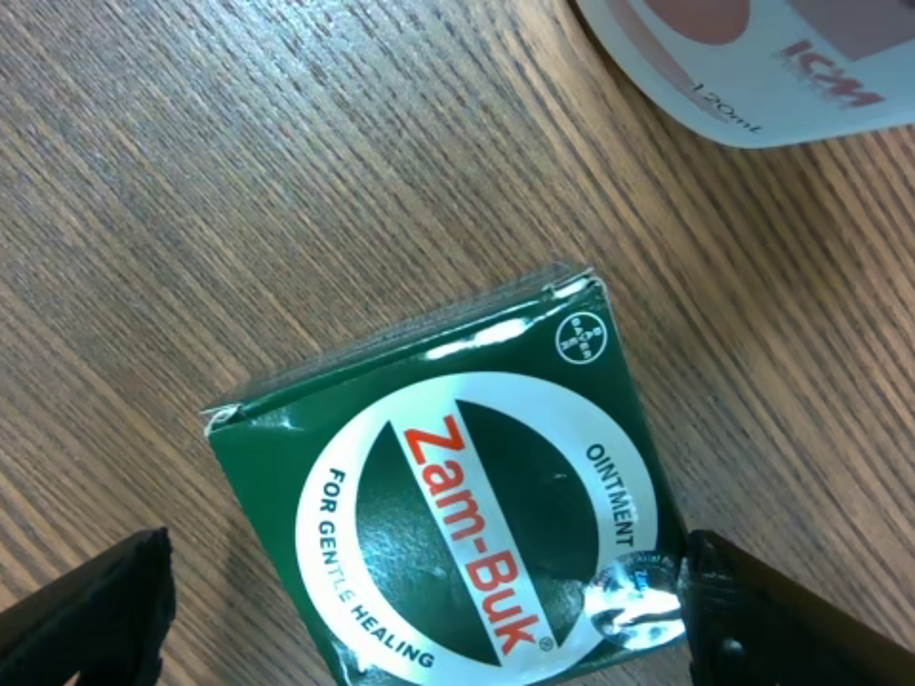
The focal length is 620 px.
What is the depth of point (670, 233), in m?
0.113
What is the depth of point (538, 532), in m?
0.095
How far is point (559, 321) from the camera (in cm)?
9.0
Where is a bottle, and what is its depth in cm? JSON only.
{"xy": [774, 73], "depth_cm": 7.0}
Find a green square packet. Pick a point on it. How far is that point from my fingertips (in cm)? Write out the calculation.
Where the fingertips would meet: pixel (423, 563), depth ≈ 9.5 cm
Green square packet: pixel (439, 458), depth ≈ 9.3 cm
Forward = object depth - fingertip depth = 9.3 - 9.5 = -0.2 cm
Right of the fingertips ≈ 0.2 cm
Down from the fingertips ≈ -1.7 cm
Total distance = √(forward² + right² + down²) = √((-0.2)² + 0.2² + (-1.7)²) = 1.7 cm
